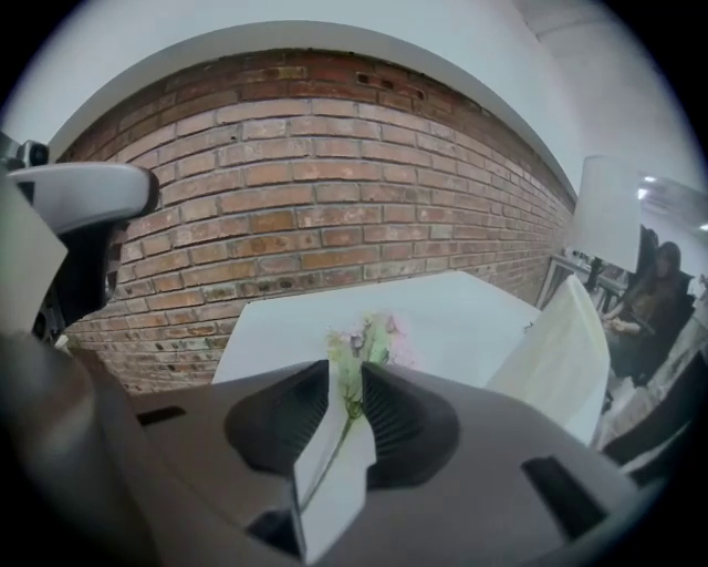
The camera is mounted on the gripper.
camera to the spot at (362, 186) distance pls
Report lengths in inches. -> Approximately 16.0 in.
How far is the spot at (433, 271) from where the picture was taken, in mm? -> It's roughly 582 mm from the lens.
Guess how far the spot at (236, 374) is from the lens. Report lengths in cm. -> 23.4 cm, roughly.
